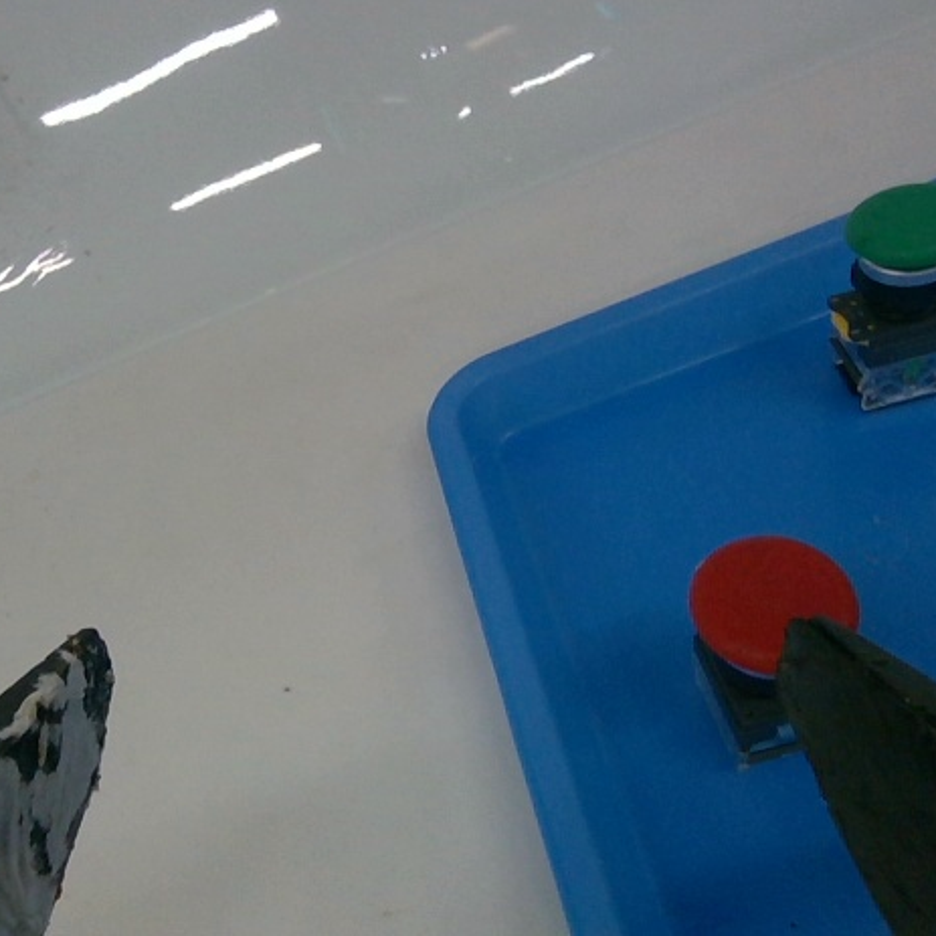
Prompt: Which object is closer to the gripper's fingertips in 3D space, the green-capped button at pixel (912, 227) or the red button at pixel (759, 583)?
Response: The red button.

Prompt: Which way in the image, up or down, should the robot move the green-capped button at pixel (912, 227) to put it at the blue tray at pixel (678, 421)?
Response: Down.

Prompt: To get the blue tray at pixel (678, 421) over to the green-capped button at pixel (912, 227), would it have to go right or left in the image?
Response: Right.

Prompt: If the blue tray at pixel (678, 421) stays put, does the red button at pixel (759, 583) need a nudge closer to the camera or farther from the camera to meet it?
Response: Farther.

